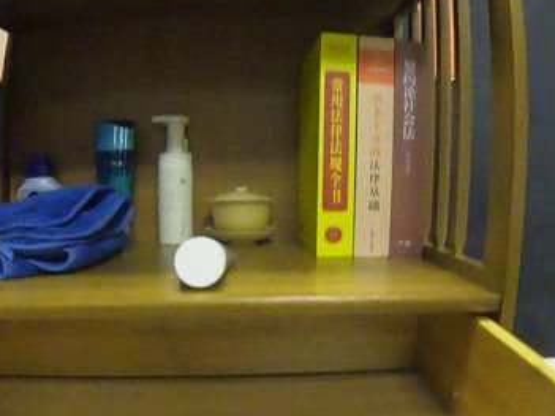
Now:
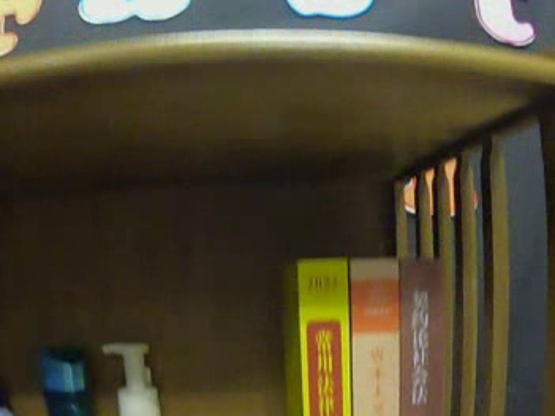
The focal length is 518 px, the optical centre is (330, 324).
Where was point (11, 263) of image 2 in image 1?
[77, 66]
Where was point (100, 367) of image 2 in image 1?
[146, 136]
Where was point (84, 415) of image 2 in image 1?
[127, 175]
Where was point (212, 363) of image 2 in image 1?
[238, 141]
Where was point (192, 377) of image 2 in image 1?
[220, 151]
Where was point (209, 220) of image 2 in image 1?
[246, 36]
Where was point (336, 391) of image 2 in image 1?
[344, 121]
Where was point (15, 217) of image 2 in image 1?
[84, 32]
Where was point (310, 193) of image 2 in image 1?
[327, 22]
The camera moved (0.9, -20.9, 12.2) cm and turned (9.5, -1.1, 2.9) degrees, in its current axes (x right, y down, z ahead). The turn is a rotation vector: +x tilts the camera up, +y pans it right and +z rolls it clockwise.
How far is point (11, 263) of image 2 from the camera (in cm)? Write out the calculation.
In image 1: (77, 66)
Lens distortion: too large to triangulate
Depth by eye ~ 50.7 cm
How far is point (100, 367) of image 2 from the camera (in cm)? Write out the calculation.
In image 1: (146, 136)
Lens distortion: too large to triangulate
Depth by eye ~ 53.4 cm
